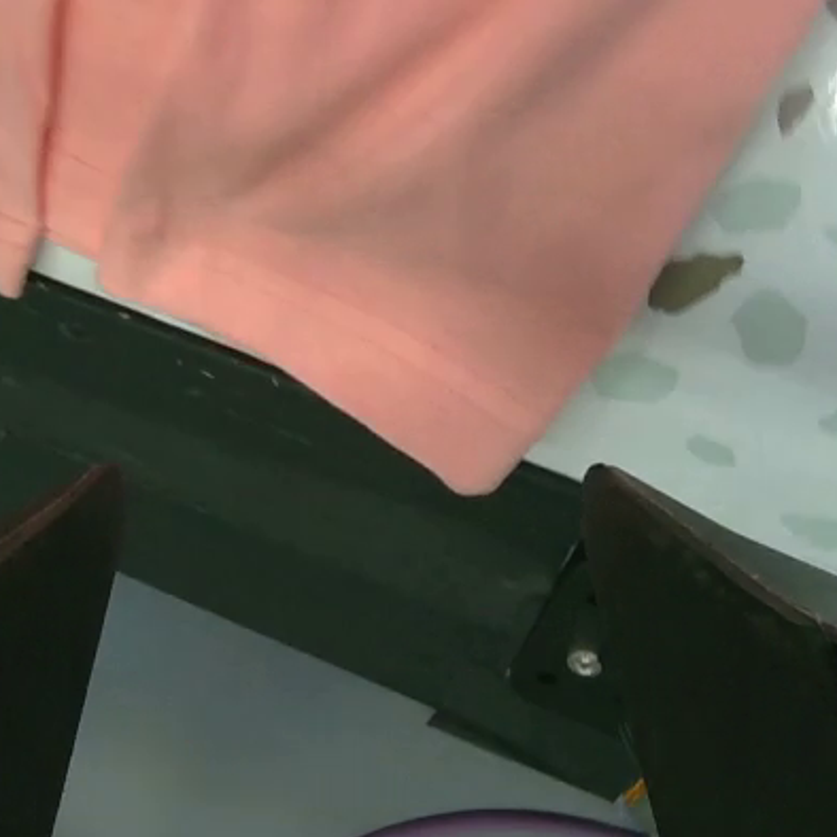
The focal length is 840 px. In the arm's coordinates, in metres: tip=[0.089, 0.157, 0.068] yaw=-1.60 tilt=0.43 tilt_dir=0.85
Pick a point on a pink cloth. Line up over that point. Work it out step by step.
Pink cloth: at (387, 120)
Going straight down, the gripper lands at: (441, 311)
Offset right in the image ≈ -0.014 m
Offset up in the image ≈ 0.045 m
Image right, in the arm's axes = (cos(yaw), sin(yaw)) = (cos(-1.60), sin(-1.60)) = (-0.029, -1.000)
Image up, in the arm's axes = (-sin(yaw), cos(yaw)) = (1.000, -0.029)
Move = offset right × image right + offset up × image up = -0.014 × (-0.029, -1.000) + 0.045 × (1.000, -0.029) = (0.045, 0.013) m
Goal = tip + move = (0.089, 0.157) + (0.045, 0.013) = (0.134, 0.170) m
Distance to move = √(0.045² + 0.013²) = 0.047 m
Lined up before the move (within 0.02 m)? 0.047 ≥ 0.02, so no
